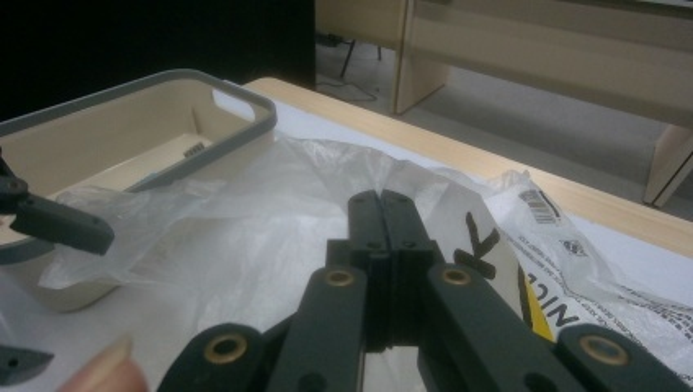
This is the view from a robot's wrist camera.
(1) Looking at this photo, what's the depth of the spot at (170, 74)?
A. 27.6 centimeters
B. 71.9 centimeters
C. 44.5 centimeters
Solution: C.
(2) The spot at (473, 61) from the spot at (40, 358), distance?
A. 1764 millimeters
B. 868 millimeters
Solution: A.
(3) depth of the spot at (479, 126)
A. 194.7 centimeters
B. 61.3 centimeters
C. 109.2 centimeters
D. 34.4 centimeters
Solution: A.
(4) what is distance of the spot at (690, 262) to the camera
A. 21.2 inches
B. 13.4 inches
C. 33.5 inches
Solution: B.
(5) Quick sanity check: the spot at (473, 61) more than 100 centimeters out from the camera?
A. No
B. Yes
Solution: B.
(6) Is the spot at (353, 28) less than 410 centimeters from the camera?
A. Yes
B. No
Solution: A.
